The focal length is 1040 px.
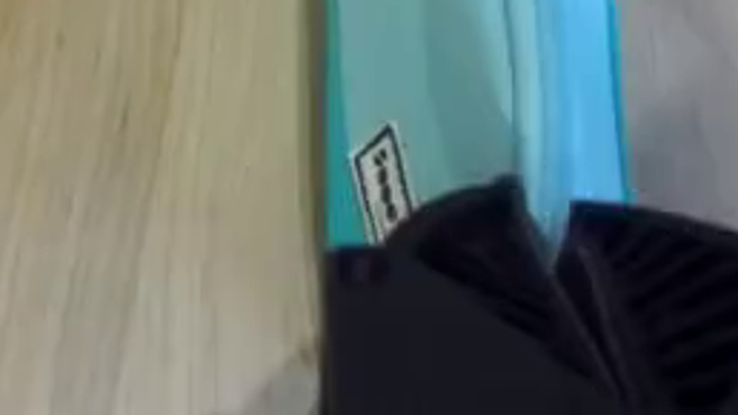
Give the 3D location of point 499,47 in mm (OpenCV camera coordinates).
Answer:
(25, -31, 203)

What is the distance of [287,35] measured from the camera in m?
0.312

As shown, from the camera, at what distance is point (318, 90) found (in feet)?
1.003

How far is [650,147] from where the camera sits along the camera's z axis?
1.057 feet

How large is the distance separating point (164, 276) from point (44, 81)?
68 millimetres

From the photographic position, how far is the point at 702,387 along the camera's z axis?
149mm

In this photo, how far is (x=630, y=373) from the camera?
6.04 inches

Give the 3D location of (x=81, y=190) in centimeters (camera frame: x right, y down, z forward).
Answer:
(-7.7, -0.5, 27.7)

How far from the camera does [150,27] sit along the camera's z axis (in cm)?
30.4

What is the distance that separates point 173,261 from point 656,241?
140mm

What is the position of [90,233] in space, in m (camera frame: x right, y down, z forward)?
(-0.074, 0.007, 0.272)

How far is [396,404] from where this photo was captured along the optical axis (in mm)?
134

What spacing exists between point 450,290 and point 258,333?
127mm

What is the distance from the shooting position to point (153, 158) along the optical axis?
0.285 m

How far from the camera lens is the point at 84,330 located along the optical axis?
262 millimetres

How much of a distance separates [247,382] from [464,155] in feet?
0.317
